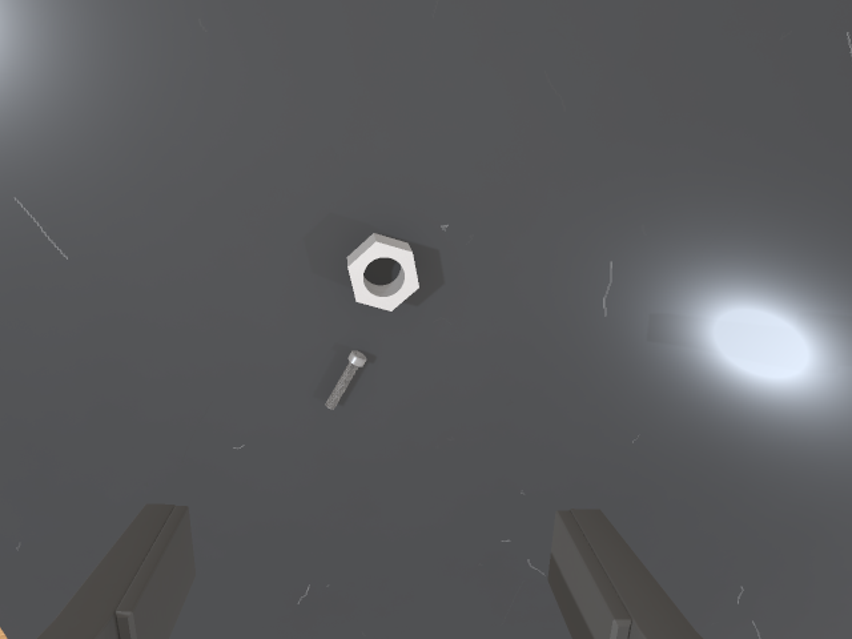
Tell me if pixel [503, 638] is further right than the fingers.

Yes

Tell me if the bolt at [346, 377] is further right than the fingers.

No

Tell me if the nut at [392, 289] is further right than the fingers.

Yes

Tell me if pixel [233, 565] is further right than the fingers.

No

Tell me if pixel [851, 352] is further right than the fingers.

Yes

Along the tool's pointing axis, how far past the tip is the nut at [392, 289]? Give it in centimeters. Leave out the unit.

19.1

